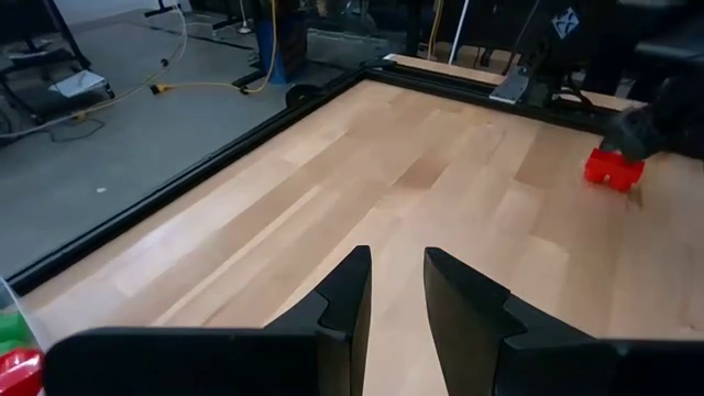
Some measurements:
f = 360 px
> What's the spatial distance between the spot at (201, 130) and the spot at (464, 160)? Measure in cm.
242.2 centimeters
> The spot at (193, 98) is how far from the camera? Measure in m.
2.982 meters
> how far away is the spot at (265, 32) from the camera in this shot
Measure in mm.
2957 millimeters
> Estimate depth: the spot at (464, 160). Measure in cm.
55.7 centimeters
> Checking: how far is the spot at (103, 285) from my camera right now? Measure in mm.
391 millimeters
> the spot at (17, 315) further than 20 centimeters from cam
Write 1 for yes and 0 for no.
1
